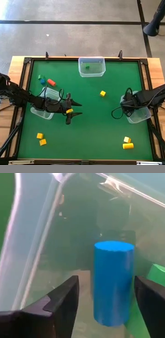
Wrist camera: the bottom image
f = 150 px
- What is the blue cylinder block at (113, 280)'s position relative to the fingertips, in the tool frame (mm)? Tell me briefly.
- About 3 mm right, 0 mm up and 1 mm forward.
